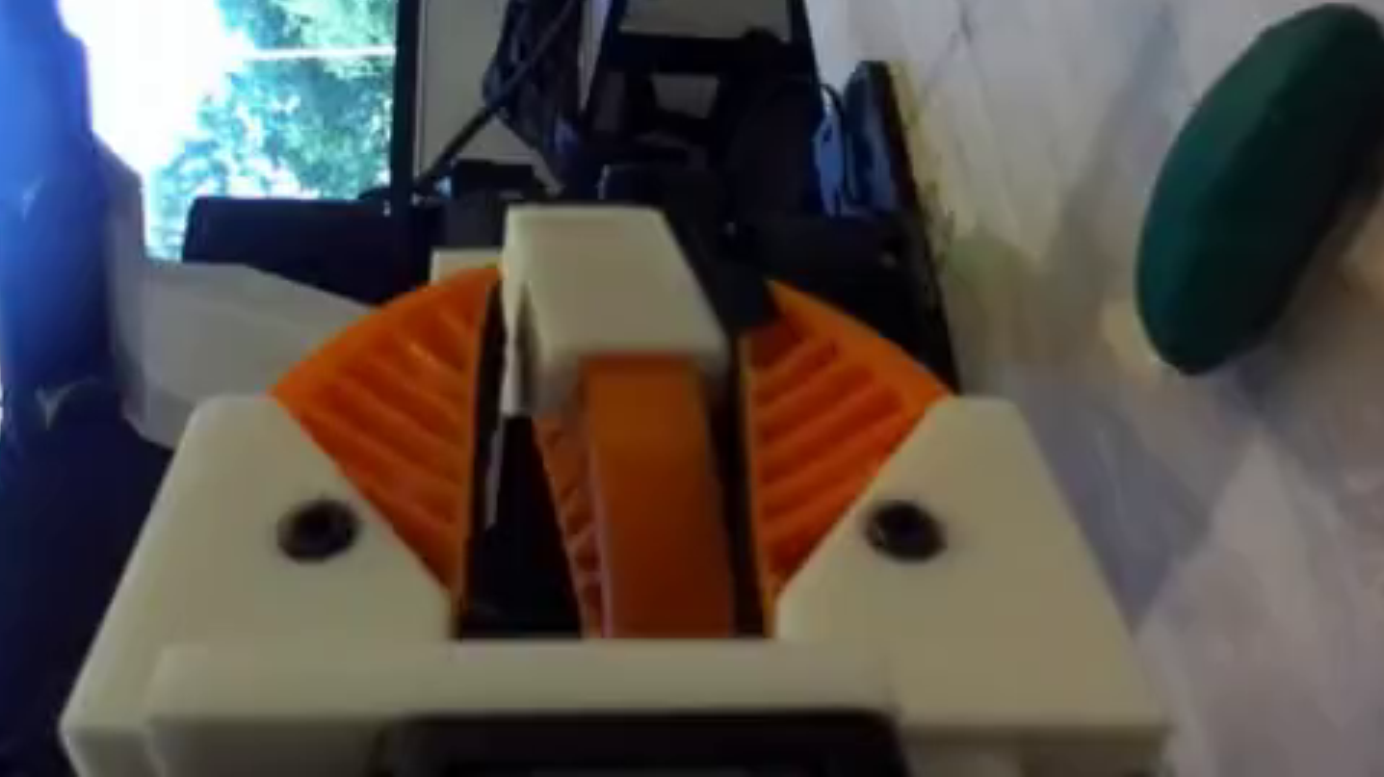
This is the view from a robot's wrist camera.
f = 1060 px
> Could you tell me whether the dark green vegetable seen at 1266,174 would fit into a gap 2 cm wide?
No
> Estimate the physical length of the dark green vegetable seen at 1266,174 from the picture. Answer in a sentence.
The span of the dark green vegetable seen at 1266,174 along its longest direction is 8.2 cm.
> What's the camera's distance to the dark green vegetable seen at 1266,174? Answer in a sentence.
From the viewpoint of this photo, the dark green vegetable seen at 1266,174 is 21.8 cm away.
